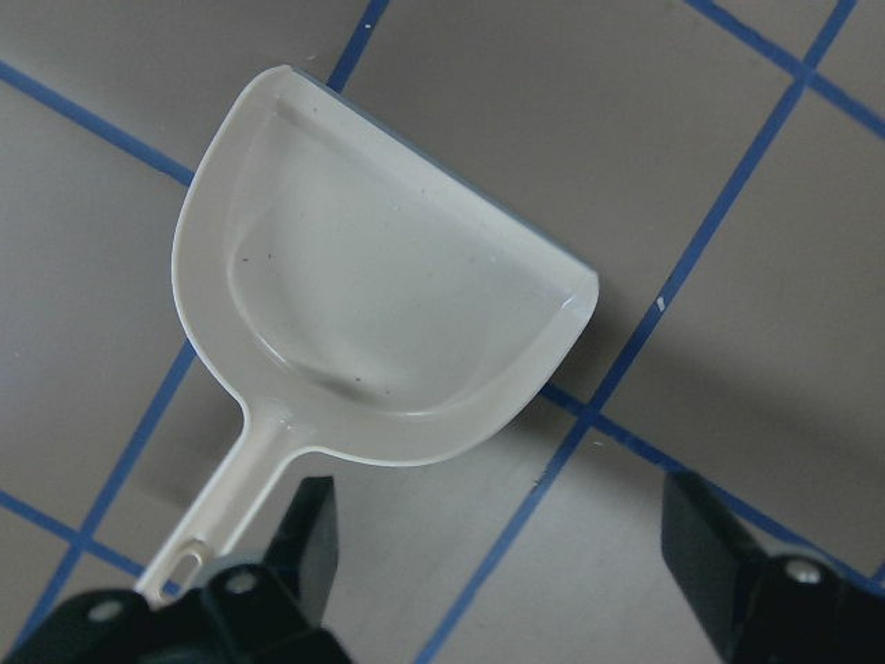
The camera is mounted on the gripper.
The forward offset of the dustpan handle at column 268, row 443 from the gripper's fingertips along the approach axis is 7 inches.
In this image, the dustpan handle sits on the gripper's left.
